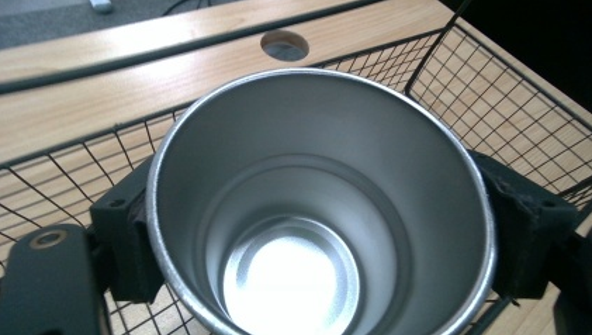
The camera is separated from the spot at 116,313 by 6 in.
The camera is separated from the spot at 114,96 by 10 in.
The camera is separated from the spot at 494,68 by 14 in.
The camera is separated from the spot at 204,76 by 11 in.
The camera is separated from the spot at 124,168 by 8 in.
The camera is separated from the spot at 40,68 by 10 in.
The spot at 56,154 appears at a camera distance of 8 in.
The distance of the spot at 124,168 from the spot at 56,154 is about 2 in.
